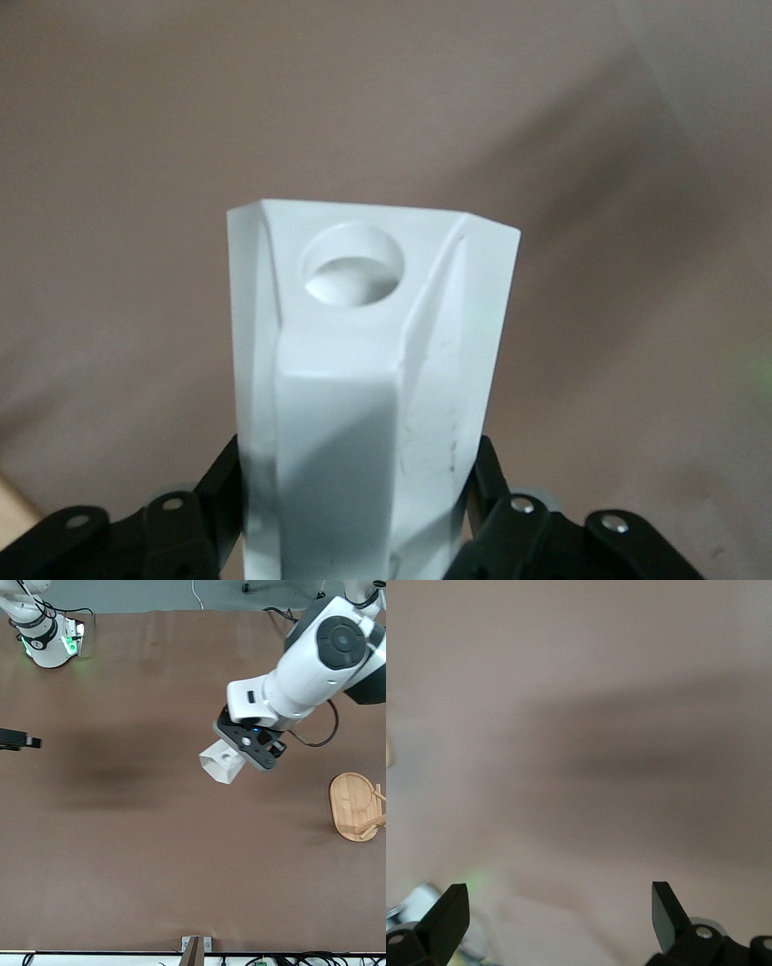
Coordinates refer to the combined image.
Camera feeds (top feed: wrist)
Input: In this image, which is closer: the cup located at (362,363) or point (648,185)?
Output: cup located at (362,363)
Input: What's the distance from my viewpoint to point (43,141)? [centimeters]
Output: 44.5
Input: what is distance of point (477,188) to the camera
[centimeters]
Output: 54.8
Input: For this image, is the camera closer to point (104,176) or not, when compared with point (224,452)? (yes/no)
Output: no
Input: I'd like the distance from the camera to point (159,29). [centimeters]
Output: 46.5
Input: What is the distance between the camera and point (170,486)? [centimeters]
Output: 48.2
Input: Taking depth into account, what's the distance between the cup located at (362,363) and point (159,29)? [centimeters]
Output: 51.8
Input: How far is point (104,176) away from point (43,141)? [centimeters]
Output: 6.1
